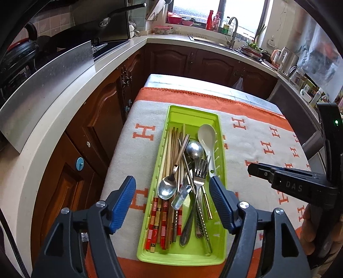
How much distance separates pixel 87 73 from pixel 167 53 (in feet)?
2.248

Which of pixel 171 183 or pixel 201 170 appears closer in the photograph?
pixel 171 183

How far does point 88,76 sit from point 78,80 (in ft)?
0.092

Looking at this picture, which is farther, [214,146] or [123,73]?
[123,73]

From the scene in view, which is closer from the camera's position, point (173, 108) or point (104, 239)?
point (104, 239)

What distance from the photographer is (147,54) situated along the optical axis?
759 millimetres

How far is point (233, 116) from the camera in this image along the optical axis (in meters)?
0.370

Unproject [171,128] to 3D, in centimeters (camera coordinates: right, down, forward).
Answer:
(0.1, -3.8, 29.2)

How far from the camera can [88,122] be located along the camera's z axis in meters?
0.329

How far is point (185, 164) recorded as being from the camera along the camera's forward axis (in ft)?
0.787

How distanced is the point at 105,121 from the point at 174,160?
12.96 inches

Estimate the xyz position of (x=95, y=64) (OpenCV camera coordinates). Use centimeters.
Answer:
(-23.9, -25.7, 31.2)

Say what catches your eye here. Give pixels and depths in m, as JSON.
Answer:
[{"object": "lime green tray", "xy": [193, 251], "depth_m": 0.158}, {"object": "white countertop", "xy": [64, 107], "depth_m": 0.185}, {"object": "wooden-handled spoon", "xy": [168, 188], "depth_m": 0.196}, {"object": "white ceramic spoon", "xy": [206, 133], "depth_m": 0.286}]

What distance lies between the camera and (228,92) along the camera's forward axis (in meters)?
0.473

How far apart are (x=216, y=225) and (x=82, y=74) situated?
468mm

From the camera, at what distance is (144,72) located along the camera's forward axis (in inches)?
32.81

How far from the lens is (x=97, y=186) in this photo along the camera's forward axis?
1.310 ft

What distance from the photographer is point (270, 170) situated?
0.127m
